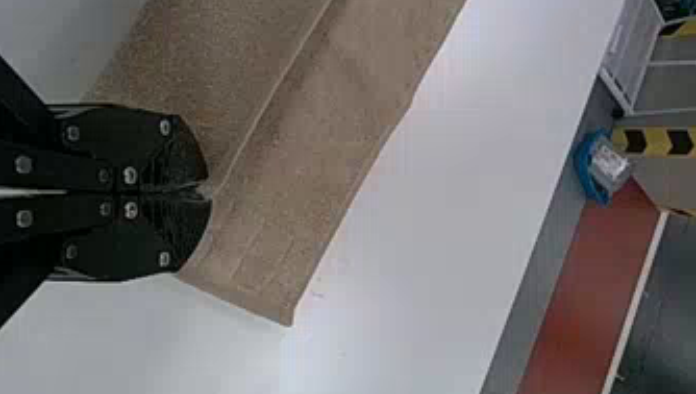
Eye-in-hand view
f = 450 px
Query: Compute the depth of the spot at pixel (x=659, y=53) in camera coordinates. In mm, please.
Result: 2227 mm
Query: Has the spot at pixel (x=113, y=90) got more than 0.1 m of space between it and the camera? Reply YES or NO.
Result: YES
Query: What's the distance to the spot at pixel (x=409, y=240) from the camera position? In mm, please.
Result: 437 mm
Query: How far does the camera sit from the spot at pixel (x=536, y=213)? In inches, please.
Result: 21.6 in
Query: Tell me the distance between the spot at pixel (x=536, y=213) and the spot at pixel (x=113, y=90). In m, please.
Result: 0.472 m
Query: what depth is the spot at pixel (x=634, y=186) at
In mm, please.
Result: 2478 mm
